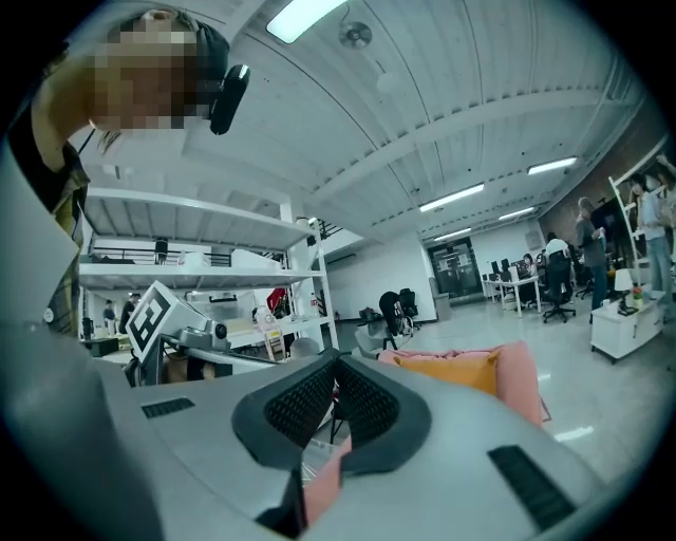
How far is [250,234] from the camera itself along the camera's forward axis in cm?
129.2

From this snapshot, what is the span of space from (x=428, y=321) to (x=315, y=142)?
4786mm

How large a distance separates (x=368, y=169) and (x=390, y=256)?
3.257 metres

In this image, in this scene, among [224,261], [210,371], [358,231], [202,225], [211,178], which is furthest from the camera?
[224,261]

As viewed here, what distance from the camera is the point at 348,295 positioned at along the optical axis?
17.576 feet

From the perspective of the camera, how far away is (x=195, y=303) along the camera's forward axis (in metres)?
0.748

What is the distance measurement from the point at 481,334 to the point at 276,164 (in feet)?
14.141

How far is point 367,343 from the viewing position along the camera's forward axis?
1.536 meters

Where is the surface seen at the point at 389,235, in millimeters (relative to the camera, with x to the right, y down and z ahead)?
(1594, -1260, 4717)

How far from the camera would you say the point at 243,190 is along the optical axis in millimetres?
1661

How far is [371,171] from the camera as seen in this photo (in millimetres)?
1865

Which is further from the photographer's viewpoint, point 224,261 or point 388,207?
point 224,261

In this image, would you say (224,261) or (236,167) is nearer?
(236,167)

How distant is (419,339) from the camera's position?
3.032 meters

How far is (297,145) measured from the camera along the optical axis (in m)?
1.496

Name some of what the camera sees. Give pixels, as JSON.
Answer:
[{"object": "cushion", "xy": [453, 373]}]

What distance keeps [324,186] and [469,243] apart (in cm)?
520.7

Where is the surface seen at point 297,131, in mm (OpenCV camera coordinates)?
(-427, -1526, 1317)
